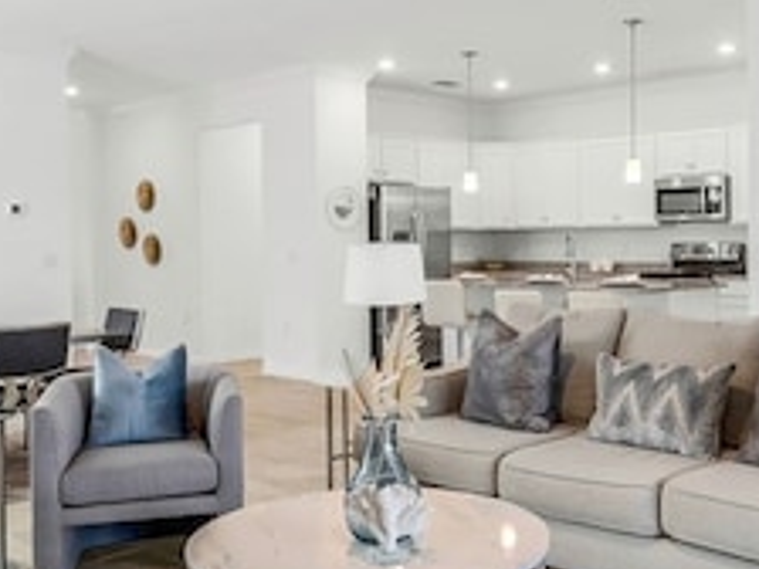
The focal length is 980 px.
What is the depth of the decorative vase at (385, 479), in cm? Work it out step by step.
Endpoints: (379, 416), (387, 562)
True span ≈ 35.3 cm
Span in pixels = sqrt((387 - 379)^2 + (562 - 416)^2) = 146 px
Depth = focal length * true span / span in pixels = 980 * 35.3 / 146 = 236.9 cm
